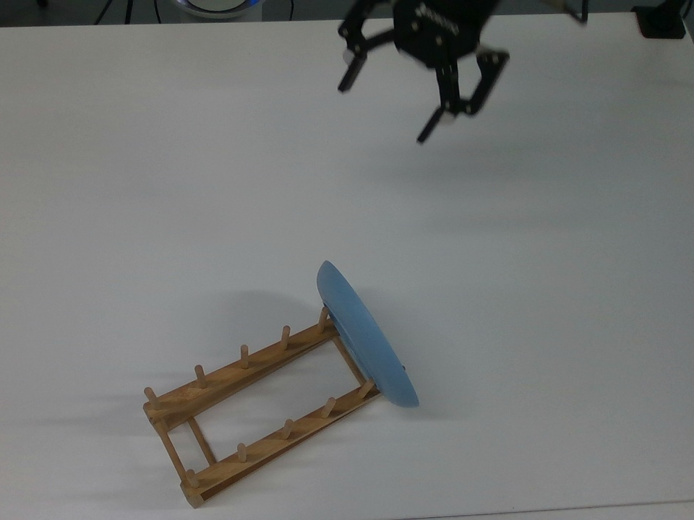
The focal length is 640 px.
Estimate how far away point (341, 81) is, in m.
0.620
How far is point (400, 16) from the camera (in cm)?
57.6
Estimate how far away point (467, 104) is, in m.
0.574
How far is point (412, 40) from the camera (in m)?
0.578
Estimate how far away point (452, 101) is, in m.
0.579
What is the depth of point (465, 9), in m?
0.533
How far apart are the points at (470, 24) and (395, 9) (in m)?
0.068
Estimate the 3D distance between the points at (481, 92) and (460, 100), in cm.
2.1
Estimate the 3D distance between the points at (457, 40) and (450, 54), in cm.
1.3
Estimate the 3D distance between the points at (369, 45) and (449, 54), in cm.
7.4
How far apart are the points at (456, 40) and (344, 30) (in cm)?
10.3
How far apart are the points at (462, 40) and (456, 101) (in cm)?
5.3
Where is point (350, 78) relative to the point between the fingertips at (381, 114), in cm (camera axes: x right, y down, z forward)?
-3.1, -3.4, -0.5
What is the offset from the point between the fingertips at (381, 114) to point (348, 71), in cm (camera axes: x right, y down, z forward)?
-3.3, -3.8, -1.1
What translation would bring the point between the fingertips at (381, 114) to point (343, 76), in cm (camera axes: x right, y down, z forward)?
-3.7, -3.5, -0.7
